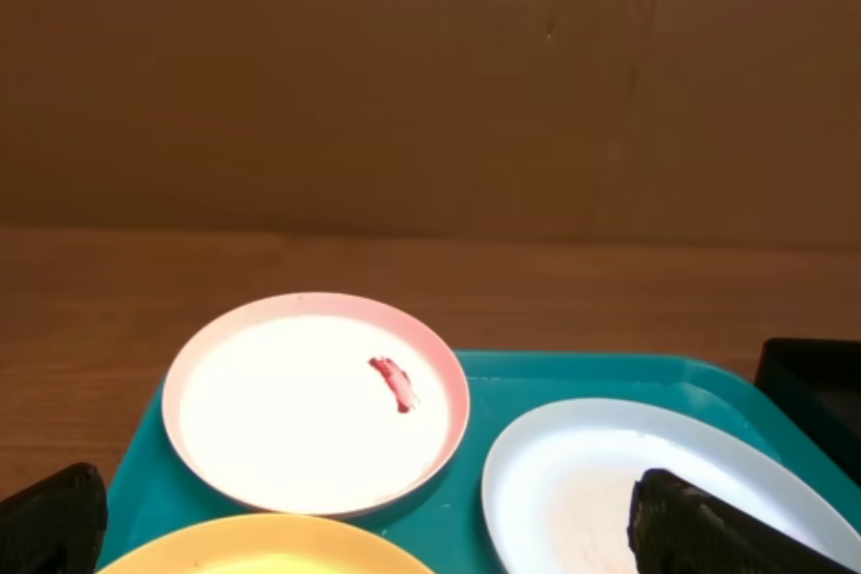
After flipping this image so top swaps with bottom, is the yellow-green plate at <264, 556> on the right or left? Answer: Left.
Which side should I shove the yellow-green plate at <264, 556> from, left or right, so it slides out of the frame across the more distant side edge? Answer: Left.
